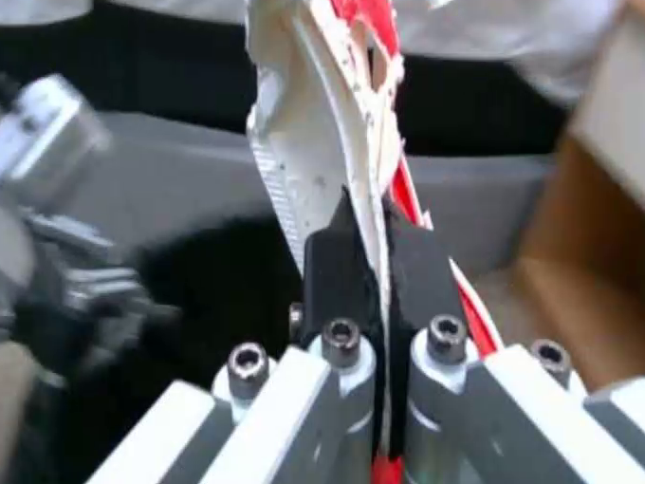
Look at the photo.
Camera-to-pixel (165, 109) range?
about 675 mm
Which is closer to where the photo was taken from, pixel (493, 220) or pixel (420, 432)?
pixel (420, 432)
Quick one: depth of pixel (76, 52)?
about 612 mm
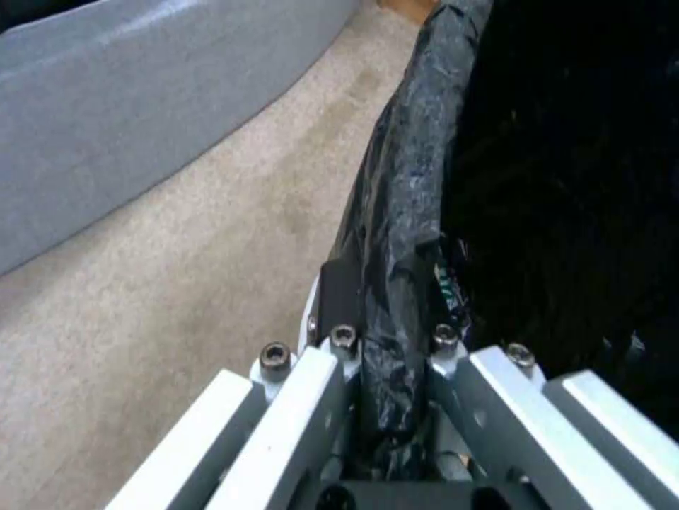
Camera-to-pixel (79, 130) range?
about 387 mm
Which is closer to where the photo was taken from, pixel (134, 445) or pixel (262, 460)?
pixel (262, 460)
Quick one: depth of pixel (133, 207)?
about 482 mm
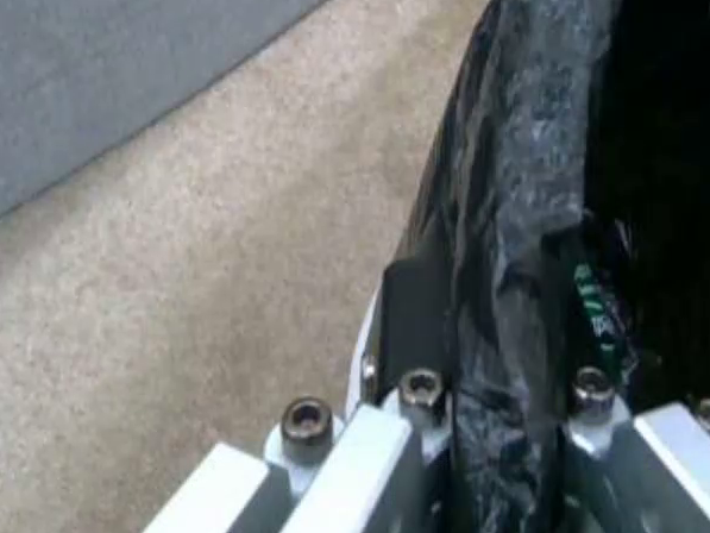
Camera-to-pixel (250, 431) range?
about 406 mm
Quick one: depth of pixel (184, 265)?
about 459 mm
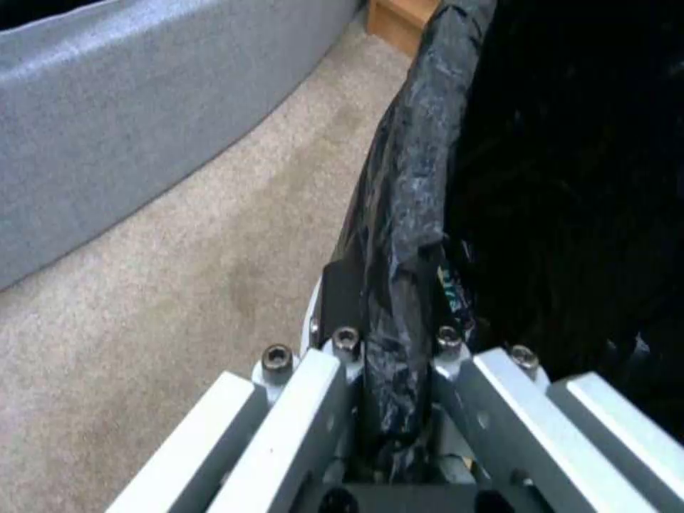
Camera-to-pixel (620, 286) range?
about 204 mm
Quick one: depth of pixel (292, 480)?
about 67 mm
